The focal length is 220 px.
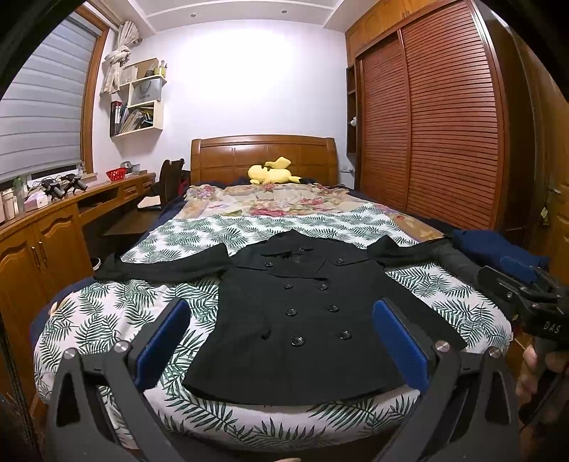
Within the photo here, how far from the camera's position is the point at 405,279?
57.0cm

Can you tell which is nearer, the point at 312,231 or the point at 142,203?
the point at 312,231

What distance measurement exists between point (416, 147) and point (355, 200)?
54.6 cm

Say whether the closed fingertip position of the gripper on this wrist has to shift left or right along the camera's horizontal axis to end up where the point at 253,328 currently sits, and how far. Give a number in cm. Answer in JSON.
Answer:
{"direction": "left", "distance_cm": 5.6}

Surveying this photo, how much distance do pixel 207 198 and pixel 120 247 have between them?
2.509ft

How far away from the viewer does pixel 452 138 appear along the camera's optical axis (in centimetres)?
78.4

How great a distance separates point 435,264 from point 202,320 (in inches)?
28.89

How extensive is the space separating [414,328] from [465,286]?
24.03 inches

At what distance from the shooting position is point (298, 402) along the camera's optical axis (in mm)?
236

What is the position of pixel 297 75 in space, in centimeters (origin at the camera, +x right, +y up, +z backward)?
(15.5, 172.2, -186.5)

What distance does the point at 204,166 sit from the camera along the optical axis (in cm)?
195.0

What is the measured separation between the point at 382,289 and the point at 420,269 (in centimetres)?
23.3

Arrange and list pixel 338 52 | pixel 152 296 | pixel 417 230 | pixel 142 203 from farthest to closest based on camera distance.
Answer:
1. pixel 338 52
2. pixel 142 203
3. pixel 417 230
4. pixel 152 296

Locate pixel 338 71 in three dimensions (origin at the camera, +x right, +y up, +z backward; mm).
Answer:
(627, 1859, -1882)

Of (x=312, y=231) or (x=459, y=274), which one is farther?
(x=312, y=231)

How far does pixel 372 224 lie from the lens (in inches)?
39.81

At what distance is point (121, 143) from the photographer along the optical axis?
171.9cm

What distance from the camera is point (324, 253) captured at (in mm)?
709

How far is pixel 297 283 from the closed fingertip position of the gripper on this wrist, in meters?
0.446

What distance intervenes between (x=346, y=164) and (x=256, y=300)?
2177mm

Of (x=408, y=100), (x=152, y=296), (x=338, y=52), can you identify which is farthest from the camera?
(x=338, y=52)

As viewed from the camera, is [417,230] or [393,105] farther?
[393,105]

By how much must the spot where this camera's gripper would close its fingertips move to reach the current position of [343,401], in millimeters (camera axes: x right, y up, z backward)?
(87, -204, -109)

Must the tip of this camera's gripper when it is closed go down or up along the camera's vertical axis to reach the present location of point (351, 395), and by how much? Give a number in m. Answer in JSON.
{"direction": "down", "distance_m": 0.190}

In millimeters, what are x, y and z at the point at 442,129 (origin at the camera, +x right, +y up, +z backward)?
(860, 574, -835)

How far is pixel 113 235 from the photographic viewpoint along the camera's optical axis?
1.138 m

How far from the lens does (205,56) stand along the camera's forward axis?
1619 mm
